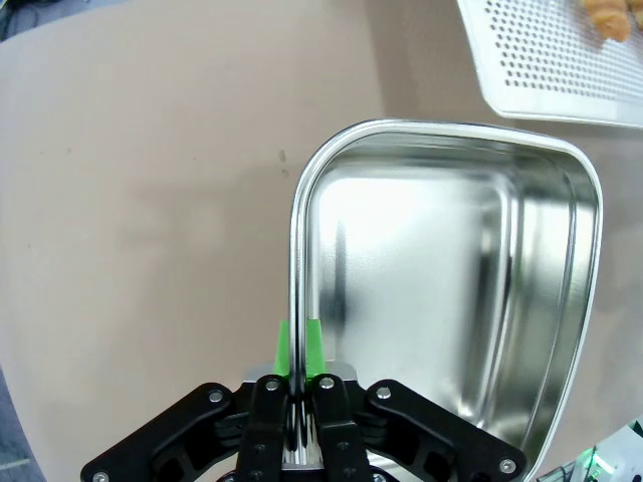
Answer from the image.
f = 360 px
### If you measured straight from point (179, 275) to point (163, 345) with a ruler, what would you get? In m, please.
0.064 m

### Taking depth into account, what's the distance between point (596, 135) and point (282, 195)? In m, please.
0.374 m

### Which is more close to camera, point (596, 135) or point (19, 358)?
Point (19, 358)

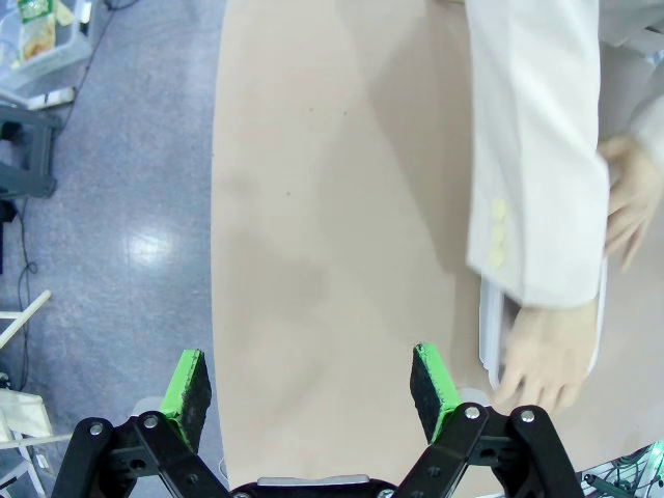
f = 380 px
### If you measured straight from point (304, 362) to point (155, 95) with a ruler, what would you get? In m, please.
1.177 m

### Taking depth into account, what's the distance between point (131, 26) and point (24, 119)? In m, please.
0.544 m

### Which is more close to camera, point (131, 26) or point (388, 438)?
Point (388, 438)

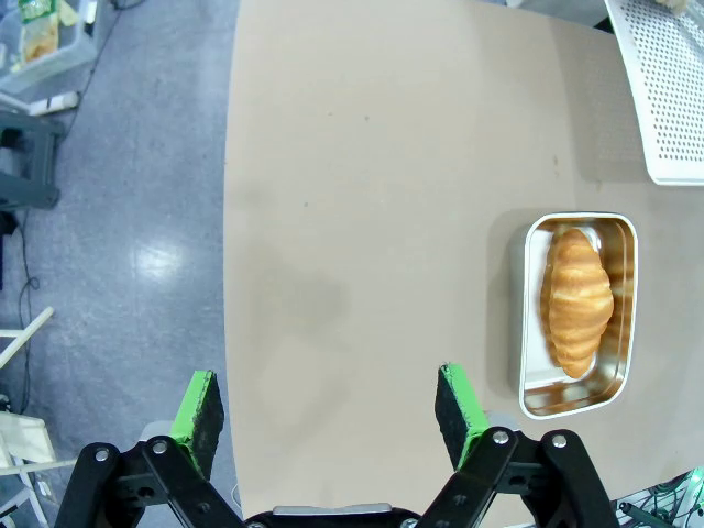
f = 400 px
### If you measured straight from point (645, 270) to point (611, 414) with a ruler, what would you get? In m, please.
0.173 m

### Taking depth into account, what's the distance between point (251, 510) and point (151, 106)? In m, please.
1.245 m

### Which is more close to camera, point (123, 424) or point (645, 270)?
Point (645, 270)

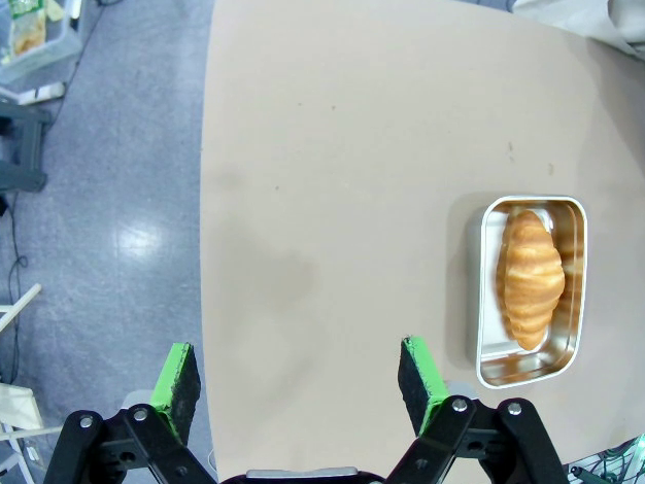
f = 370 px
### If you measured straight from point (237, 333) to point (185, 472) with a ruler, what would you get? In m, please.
0.304 m

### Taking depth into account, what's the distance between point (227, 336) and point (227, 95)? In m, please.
0.244 m

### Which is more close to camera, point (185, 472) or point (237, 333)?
Point (185, 472)

